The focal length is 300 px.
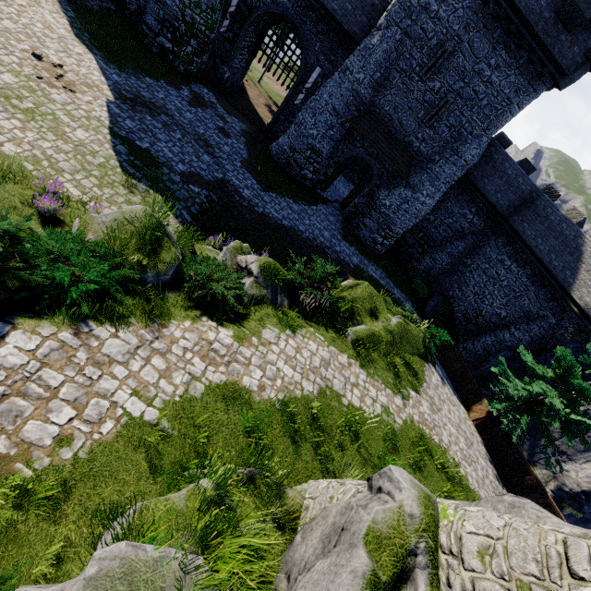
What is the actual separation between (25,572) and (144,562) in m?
1.59

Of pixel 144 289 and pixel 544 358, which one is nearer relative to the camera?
pixel 144 289

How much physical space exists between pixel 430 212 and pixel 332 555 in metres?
26.0

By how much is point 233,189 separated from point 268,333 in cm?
1067

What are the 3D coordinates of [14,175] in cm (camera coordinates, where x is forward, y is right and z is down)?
(853, -812, -345)

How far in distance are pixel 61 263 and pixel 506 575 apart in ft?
26.7

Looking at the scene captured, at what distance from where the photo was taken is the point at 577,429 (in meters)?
14.2

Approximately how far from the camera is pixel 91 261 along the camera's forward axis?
20.8 ft

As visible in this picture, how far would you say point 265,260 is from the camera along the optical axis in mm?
9719

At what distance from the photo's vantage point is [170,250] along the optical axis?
7.57 meters

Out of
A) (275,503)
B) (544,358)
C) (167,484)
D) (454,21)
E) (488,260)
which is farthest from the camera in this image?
(488,260)

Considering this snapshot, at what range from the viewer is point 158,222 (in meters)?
7.88

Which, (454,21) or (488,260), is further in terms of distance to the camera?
(488,260)

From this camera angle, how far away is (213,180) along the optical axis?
50.6 feet

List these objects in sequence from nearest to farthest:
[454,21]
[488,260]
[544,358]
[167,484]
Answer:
[167,484] → [454,21] → [544,358] → [488,260]

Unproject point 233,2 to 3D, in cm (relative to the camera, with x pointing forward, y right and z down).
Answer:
(1989, -420, -1974)

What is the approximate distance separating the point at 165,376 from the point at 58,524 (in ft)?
8.49

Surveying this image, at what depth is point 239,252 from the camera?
10.2m

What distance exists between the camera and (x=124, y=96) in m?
14.3

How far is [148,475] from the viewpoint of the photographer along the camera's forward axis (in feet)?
15.7

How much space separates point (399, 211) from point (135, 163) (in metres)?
17.6

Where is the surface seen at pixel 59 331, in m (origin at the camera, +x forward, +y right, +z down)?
(5.20, -4.15, 0.64)

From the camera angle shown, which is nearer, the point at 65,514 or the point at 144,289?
the point at 65,514
